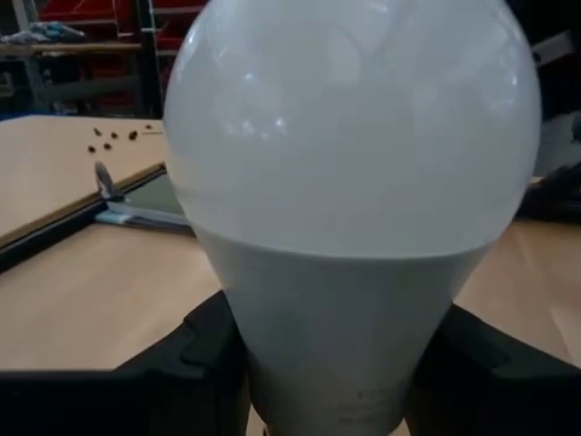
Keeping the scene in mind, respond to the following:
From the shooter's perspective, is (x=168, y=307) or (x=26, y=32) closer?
(x=168, y=307)

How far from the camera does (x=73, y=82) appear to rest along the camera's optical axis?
3172 millimetres

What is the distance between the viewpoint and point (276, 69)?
5.5 centimetres

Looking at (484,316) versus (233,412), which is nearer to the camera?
(233,412)

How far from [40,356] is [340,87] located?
11.97 inches

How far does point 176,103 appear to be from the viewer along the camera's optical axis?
0.062 metres

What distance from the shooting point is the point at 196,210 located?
2.44 inches

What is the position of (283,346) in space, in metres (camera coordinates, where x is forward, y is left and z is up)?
(0.067, 0.001, -0.022)

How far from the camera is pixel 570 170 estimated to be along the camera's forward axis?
45.0 centimetres

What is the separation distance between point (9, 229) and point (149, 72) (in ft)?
11.413

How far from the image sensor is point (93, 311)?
314mm

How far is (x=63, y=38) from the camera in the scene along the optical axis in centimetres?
326.0

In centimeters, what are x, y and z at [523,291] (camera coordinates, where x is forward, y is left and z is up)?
(33.7, -19.9, -6.3)

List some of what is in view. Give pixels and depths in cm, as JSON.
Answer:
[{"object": "lightbulb", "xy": [346, 182], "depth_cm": 5.3}]

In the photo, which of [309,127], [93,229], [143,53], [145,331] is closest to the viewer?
[309,127]

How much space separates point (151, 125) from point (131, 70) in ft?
9.601

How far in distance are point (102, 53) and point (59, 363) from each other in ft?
12.912

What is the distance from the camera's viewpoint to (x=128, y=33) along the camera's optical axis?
3744 millimetres
